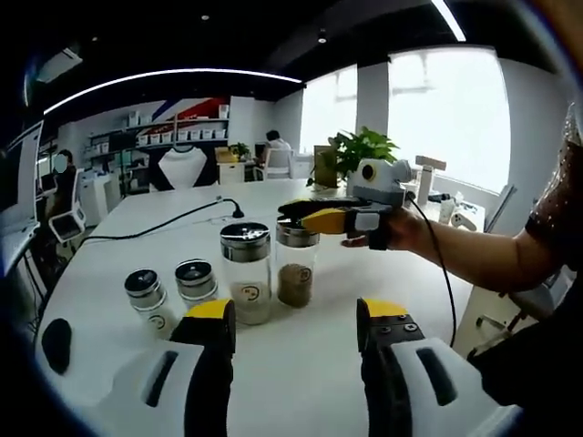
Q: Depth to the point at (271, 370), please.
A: About 15.6 centimeters from the camera.
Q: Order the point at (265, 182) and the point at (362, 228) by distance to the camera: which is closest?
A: The point at (362, 228).
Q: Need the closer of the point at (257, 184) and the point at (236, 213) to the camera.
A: The point at (236, 213), I think.
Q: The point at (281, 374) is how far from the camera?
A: I'd say 15.1 centimeters.
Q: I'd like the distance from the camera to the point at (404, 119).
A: It's roughly 208.6 centimeters from the lens.
